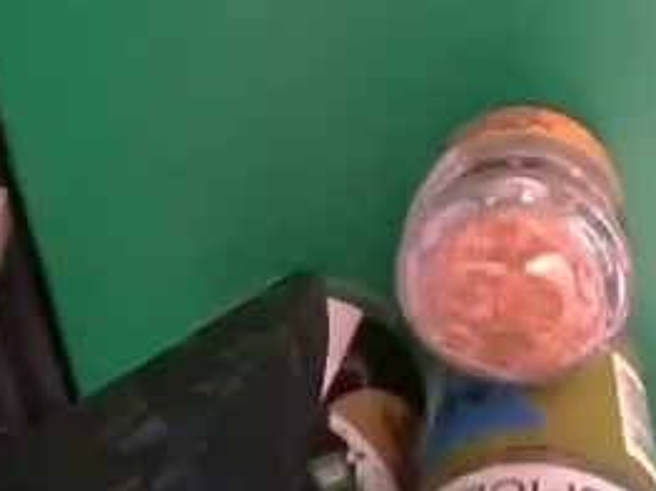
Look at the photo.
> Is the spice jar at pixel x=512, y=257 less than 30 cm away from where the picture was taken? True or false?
True
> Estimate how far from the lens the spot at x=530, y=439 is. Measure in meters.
Approximately 0.122 m
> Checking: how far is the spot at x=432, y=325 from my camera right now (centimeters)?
Approximately 12.8 cm
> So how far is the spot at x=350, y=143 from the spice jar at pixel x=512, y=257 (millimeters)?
Approximately 67 mm
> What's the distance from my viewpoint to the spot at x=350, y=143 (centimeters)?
Approximately 18.0 cm
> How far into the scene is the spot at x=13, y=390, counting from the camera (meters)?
Approximately 0.222 m
